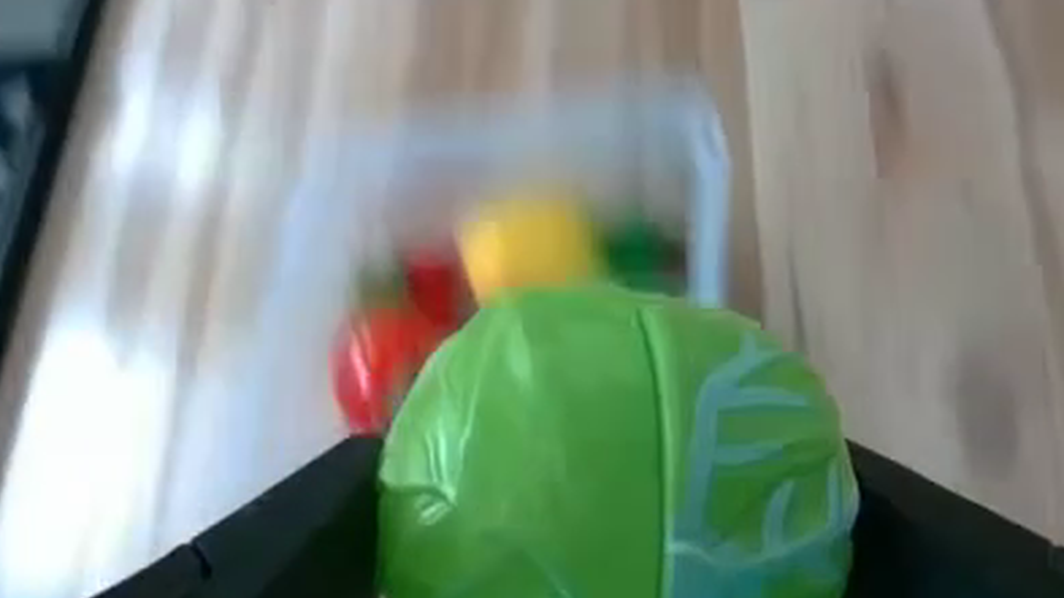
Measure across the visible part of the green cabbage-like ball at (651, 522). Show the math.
Physical size ≈ 4.7 cm
Opposite edges: (383, 475), (849, 557)
Apparent size = sqrt((849 - 383)^2 + (557 - 475)^2) = 473 px
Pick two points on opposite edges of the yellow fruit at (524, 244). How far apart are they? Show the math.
Physical size ≈ 4.7 cm
Opposite edges: (464, 257), (594, 230)
Apparent size = sqrt((594 - 464)^2 + (257 - 230)^2) = 133 px
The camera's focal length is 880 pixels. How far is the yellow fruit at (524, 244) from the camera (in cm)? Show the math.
Distance = focal length * physical size / apparent size = 880 * 4.7 / 133 = 31.1 cm
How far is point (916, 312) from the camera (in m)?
0.30
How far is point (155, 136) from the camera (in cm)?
51.1
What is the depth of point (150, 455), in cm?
41.5
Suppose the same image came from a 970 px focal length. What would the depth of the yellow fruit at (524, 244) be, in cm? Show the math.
Distance = focal length * physical size / apparent size = 970 * 4.7 / 133 = 34.3 cm
